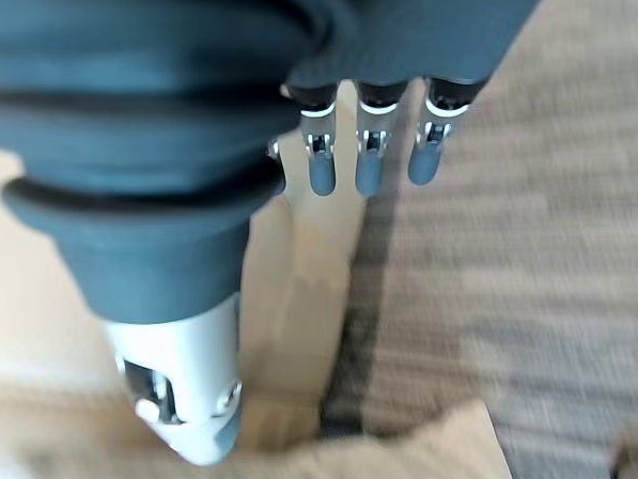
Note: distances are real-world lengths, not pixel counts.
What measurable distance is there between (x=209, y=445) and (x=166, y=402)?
0.024m

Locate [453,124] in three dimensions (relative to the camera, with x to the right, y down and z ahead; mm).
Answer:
(54, -46, 142)

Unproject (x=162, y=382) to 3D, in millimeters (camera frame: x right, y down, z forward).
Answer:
(-32, 29, 67)

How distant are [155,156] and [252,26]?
2.2cm

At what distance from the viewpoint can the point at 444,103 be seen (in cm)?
12.8

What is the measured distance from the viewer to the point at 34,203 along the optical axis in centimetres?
4.6

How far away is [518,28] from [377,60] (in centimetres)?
3.0

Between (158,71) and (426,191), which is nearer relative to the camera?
(158,71)

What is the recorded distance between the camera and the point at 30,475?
0.142 metres

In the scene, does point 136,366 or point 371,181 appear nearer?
point 136,366

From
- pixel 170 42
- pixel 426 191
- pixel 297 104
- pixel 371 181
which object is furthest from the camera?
pixel 426 191

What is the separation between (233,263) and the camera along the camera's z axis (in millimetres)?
63

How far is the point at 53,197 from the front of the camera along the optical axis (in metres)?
0.046

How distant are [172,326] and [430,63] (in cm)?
7.8

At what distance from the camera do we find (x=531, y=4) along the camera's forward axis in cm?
6.8

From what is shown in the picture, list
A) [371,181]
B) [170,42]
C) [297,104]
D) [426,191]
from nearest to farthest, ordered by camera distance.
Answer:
[170,42] < [297,104] < [371,181] < [426,191]

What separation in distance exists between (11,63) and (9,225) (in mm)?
251

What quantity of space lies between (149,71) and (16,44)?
0.047ft

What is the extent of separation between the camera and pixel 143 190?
0.047 metres

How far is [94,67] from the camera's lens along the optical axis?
0.129 feet

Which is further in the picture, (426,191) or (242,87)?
(426,191)

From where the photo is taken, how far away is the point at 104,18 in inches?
1.43

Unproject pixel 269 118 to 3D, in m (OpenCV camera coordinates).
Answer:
(-0.008, -0.020, 0.057)
